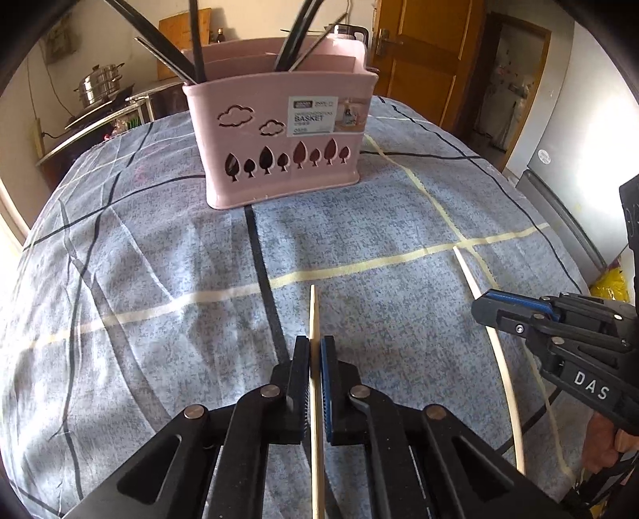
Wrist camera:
<question>Depth estimate for the blue checked cloth at pixel (139, 280), please. (in millimeters) Roughly is fine. Return JSON.</question>
<answer>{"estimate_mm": 145}</answer>
<question>Is the spot at (170, 212) farther from the camera than the wooden chopstick at pixel (313, 308)? Return JSON.</question>
<answer>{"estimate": true}</answer>
<question>Relative to the camera, is the pink basket at pixel (279, 148) farther off than the spot at (496, 382)? Return JSON.</question>
<answer>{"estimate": true}</answer>
<question>Which of these is closer to the viewer: the spot at (206, 333) or the spot at (497, 181)? Return JSON.</question>
<answer>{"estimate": "spot at (206, 333)"}</answer>
